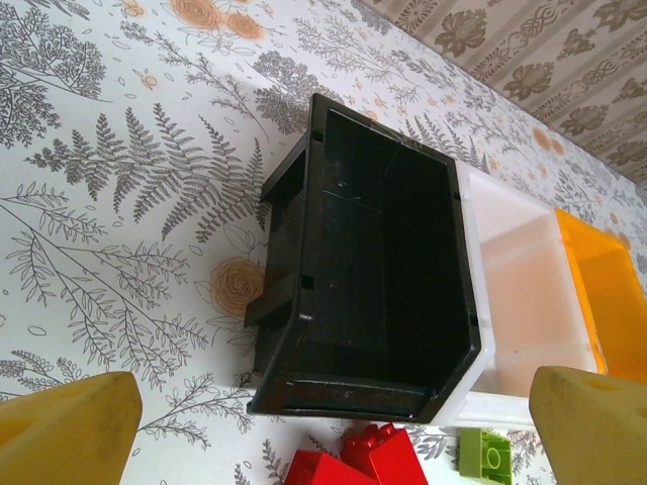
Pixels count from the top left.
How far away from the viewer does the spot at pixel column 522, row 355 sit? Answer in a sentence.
The spot at pixel column 522, row 355 sits about 0.320 m away.
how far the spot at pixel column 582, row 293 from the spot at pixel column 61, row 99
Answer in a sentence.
I get 0.393 m.
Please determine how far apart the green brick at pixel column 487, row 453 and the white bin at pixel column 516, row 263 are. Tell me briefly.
Around 0.159 m.
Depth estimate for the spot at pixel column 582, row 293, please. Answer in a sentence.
I'd say 0.308 m.
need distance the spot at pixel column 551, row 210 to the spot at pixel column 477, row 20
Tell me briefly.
Close to 0.317 m.
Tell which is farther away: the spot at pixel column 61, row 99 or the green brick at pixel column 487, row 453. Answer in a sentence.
The green brick at pixel column 487, row 453 is the farther one.
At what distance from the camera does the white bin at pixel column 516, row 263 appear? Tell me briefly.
0.348 m.
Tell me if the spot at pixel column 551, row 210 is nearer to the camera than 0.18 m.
Nope.
